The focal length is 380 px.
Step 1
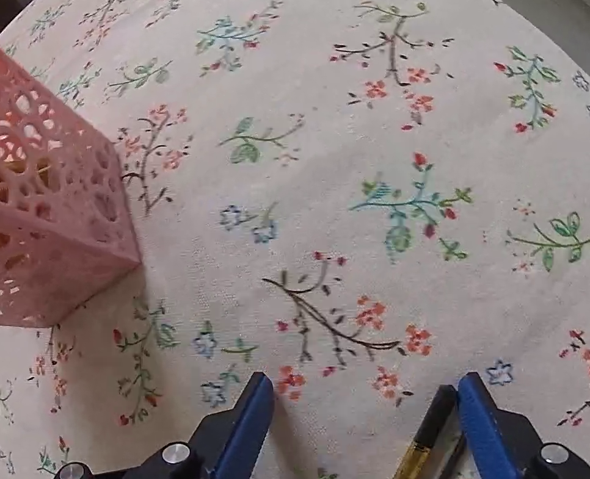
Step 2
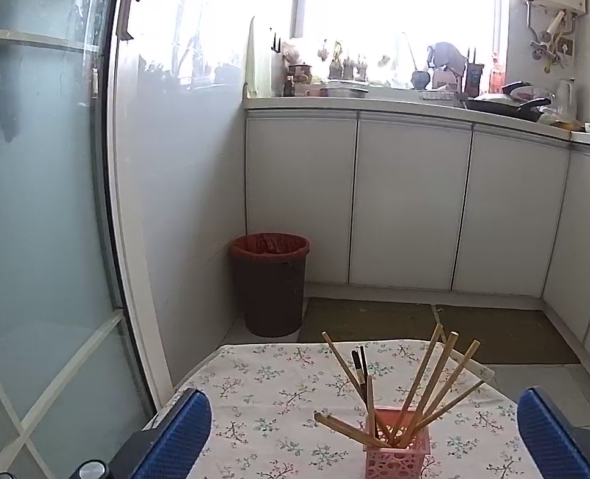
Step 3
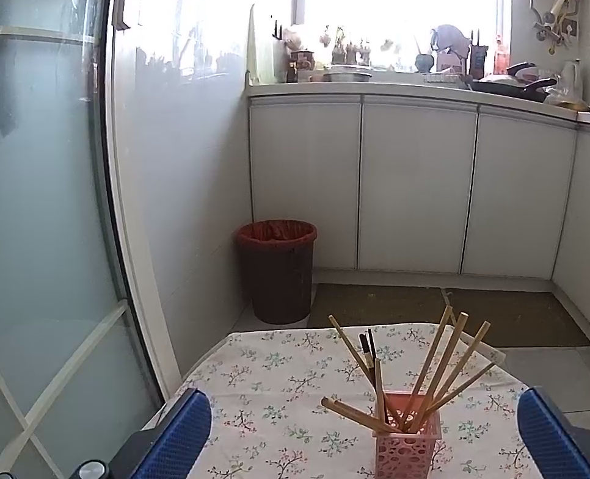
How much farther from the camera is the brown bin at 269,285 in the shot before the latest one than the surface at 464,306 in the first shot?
1.072 m
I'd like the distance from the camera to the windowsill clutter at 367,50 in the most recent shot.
~1.698 m
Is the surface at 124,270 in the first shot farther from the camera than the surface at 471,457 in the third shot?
No
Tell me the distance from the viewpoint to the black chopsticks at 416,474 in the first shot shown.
~0.102 m
